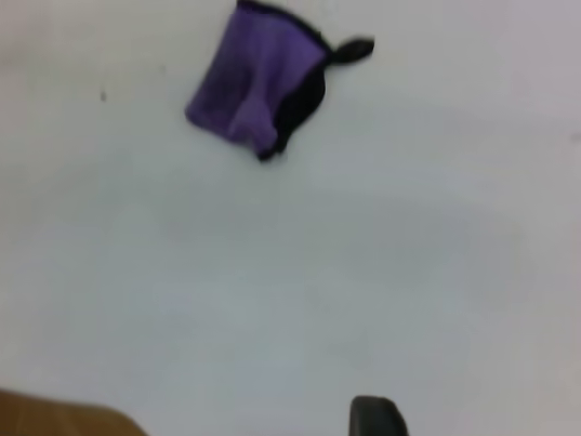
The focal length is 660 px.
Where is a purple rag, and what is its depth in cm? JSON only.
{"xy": [264, 83], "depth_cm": 50.6}
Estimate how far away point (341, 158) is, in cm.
50.3
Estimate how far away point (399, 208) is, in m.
0.487
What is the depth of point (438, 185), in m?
0.490
